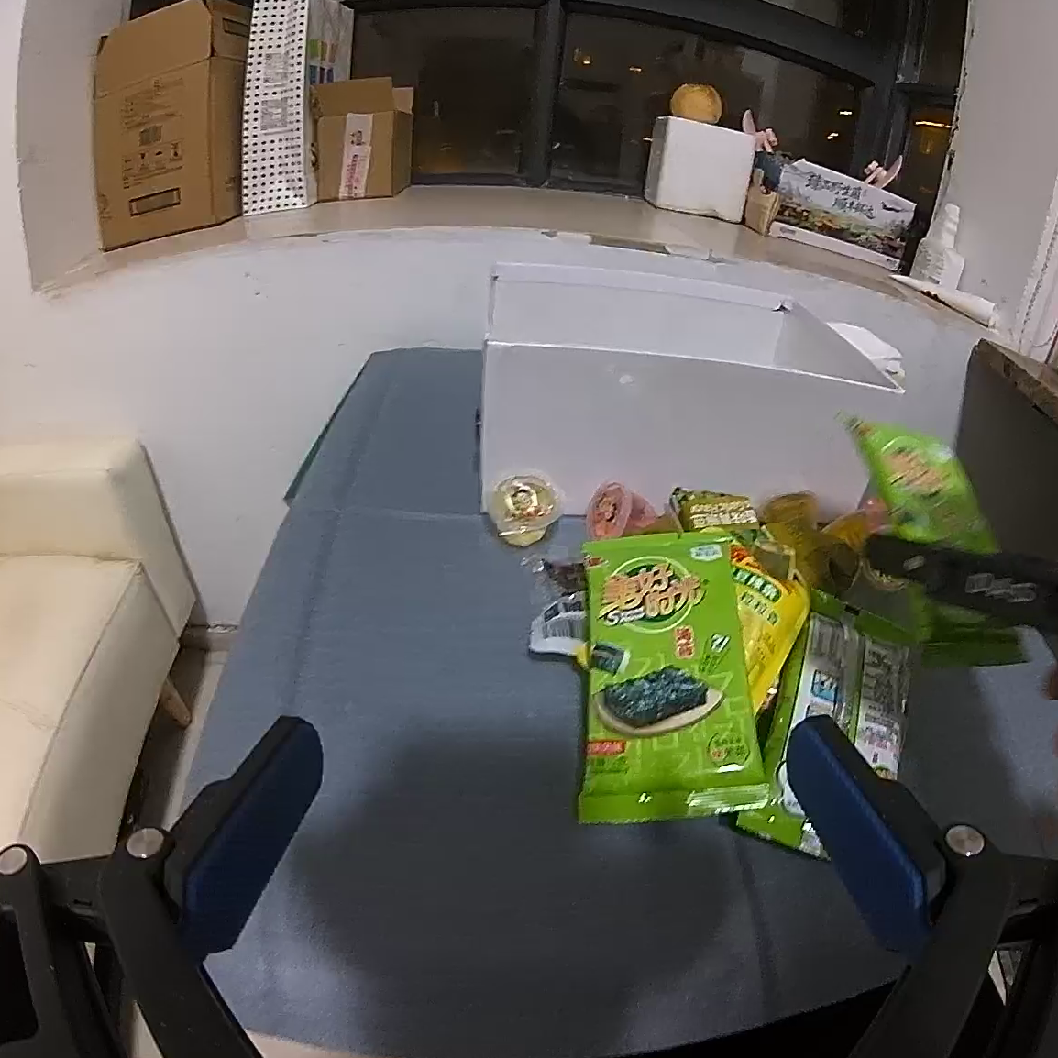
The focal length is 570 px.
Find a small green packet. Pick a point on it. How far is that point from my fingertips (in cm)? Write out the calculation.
Where the fingertips would meet: pixel (558, 704), depth ≈ 13.1 cm
Small green packet: pixel (668, 722), depth ≈ 22.8 cm
Forward = object depth - fingertip depth = 22.8 - 13.1 = 9.7 cm
Right of the fingertips ≈ 4.6 cm
Down from the fingertips ≈ 3.5 cm
Total distance = √(forward² + right² + down²) = √(9.7² + 4.6² + 3.5²) = 11.3 cm
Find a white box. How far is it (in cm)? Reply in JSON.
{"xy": [699, 168], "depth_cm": 78.9}
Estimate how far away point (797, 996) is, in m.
0.17
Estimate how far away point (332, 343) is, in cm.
59.9
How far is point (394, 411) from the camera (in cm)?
46.6
